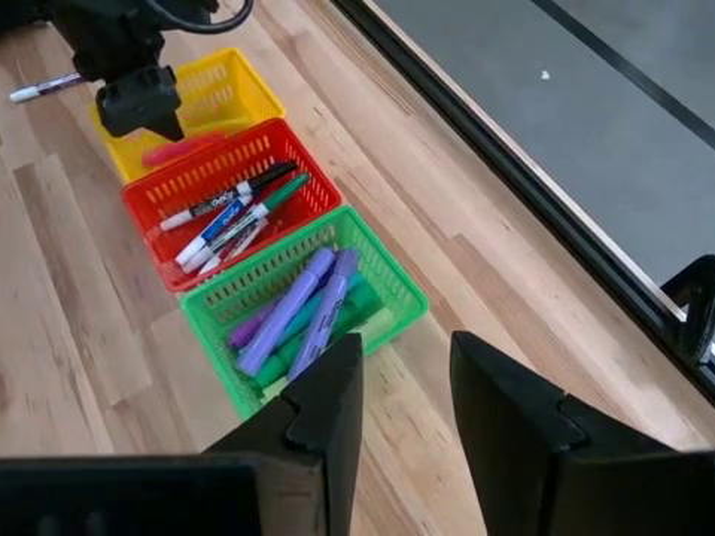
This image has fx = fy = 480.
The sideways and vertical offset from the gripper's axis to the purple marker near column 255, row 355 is 9.1 cm to the left and 12.9 cm down.
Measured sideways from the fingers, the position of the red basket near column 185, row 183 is 17.0 cm to the left.
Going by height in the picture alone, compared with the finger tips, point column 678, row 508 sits lower.
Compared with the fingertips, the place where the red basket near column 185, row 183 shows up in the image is higher.
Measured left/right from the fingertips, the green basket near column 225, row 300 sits 12.0 cm to the left.
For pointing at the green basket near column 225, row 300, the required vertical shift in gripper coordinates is down.
